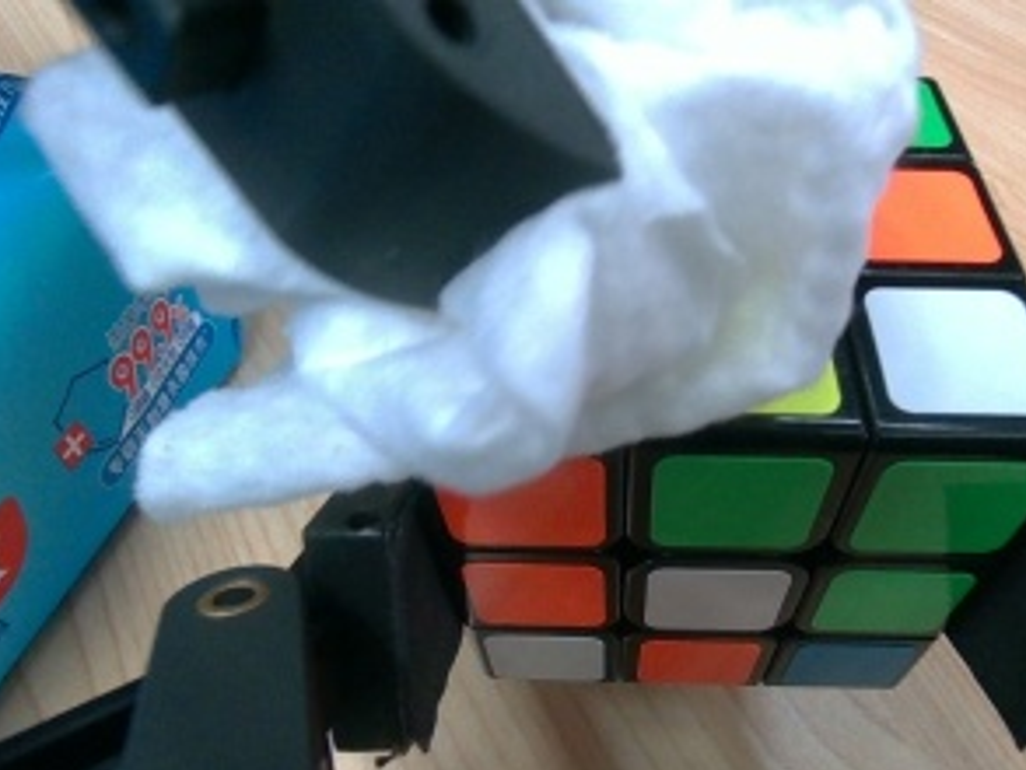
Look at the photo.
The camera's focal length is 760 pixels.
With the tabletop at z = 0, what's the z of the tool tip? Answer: 0.047 m
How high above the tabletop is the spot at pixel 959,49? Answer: 0.000 m
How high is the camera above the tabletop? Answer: 0.138 m
